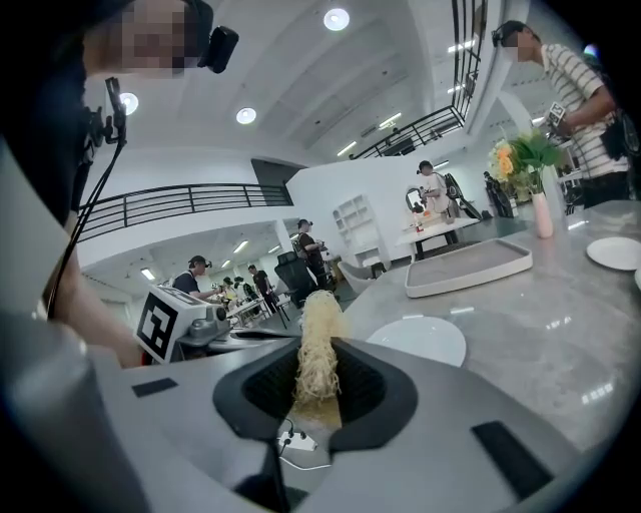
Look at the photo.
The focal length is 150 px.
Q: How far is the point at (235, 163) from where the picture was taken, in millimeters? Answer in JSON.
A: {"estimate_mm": 3807}
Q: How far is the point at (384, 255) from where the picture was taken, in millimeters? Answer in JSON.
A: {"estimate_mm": 3298}
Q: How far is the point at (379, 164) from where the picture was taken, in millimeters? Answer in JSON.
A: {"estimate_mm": 3007}
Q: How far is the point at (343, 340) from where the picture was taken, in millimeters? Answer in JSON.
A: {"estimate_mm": 102}
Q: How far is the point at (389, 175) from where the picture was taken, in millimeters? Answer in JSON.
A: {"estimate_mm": 2945}
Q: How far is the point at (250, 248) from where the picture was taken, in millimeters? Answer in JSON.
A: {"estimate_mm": 4906}
